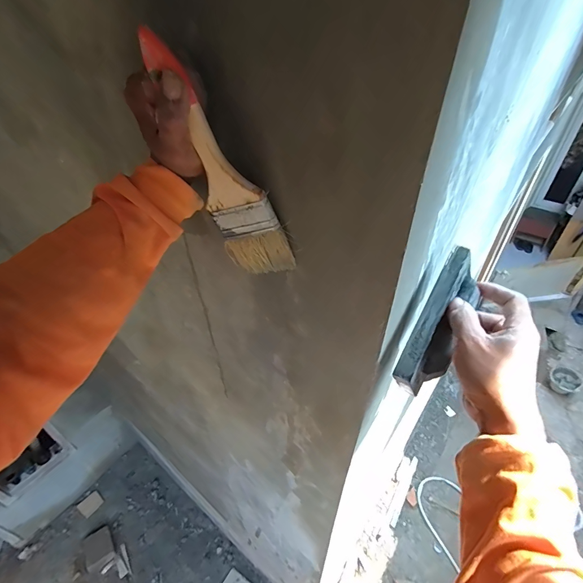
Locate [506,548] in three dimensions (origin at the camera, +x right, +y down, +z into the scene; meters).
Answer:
(0.144, 0.173, 0.221)

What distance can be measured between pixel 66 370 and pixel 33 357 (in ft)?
0.097

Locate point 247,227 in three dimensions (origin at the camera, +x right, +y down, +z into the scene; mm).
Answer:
(-41, -60, 309)

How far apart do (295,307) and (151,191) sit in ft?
0.607

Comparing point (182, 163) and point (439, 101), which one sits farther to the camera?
point (182, 163)

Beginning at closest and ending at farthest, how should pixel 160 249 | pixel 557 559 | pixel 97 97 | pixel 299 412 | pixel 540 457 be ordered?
pixel 557 559 < pixel 540 457 < pixel 160 249 < pixel 97 97 < pixel 299 412

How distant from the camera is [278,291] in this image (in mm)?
380

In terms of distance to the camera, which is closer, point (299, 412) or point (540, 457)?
point (540, 457)

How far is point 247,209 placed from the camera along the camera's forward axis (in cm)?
29.5

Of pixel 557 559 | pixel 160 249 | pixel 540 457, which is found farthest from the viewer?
pixel 160 249

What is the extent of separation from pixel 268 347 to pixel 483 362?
271 mm

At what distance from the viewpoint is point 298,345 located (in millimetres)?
403

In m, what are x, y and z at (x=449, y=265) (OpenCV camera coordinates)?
(0.161, -0.026, 0.334)

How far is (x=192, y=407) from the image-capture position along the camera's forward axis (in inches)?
37.88

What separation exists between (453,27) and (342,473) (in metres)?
0.568

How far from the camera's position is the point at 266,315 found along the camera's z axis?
16.68 inches

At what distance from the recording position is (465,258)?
1.085 ft

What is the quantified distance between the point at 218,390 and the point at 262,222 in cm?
56.6

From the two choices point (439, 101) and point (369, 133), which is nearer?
point (439, 101)

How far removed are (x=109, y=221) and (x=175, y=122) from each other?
10.9 centimetres

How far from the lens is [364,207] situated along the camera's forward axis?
23.6 cm

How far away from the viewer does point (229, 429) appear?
0.925m

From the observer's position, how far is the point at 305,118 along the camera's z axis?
23.6 centimetres
